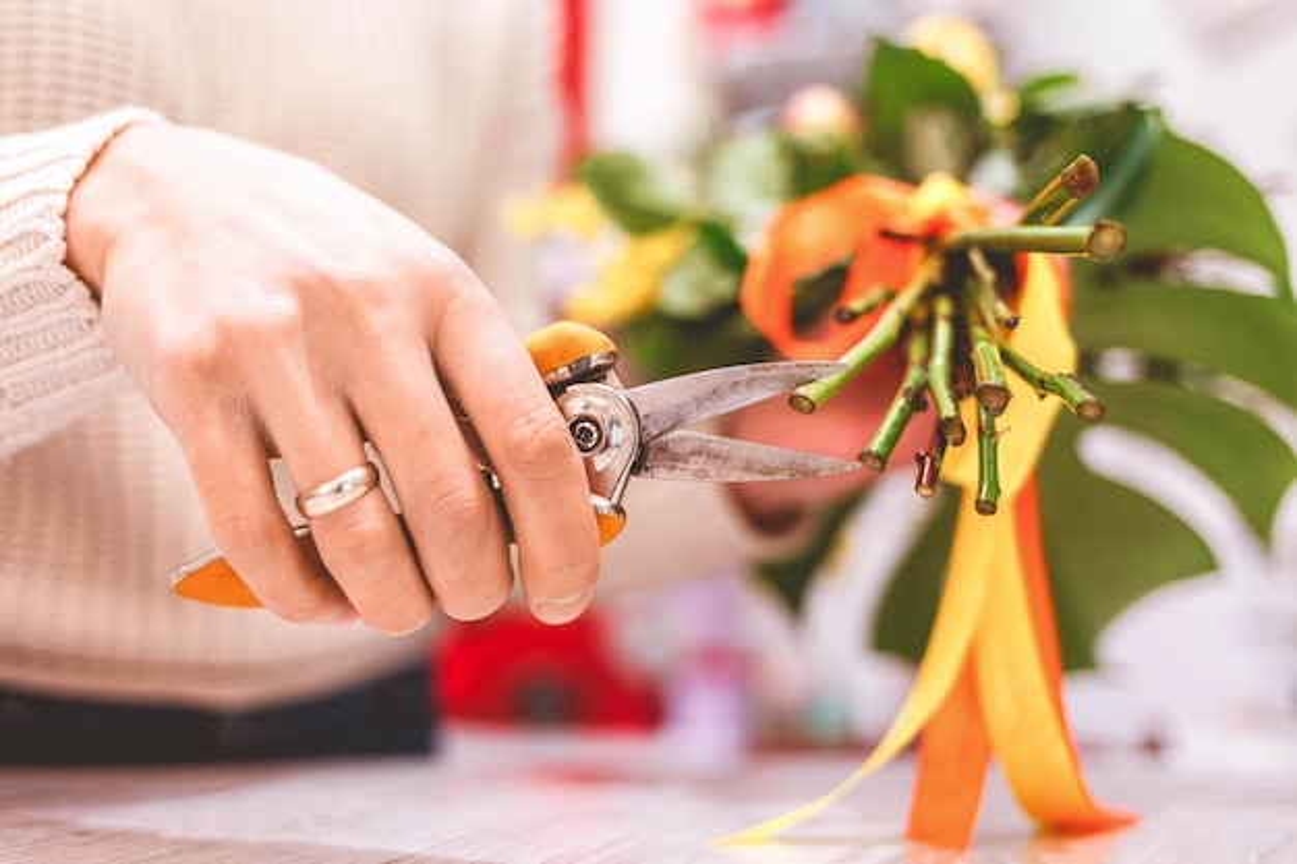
> The silver ring at (338, 492) or the orange ribbon at (993, 637): which one is nearer the camera?
The silver ring.
> The spot at pixel (902, 237) or the spot at pixel (181, 369): which one is nearer the camera?
The spot at pixel (181, 369).
> Let me check the distance from the orange ribbon at (993, 637) to the pruning shears at (614, 434). Use centimeters.
13.6 centimetres.
> Find out if the pruning shears at (614, 434) is farther than 60 centimetres from the camera
Nope.
> How far back from the lens is the spot at pixel (23, 166) (centimeters)?
48.4 centimetres.
> distance from camera to the spot at pixel (189, 309) (centimeters)?
43.2 centimetres.
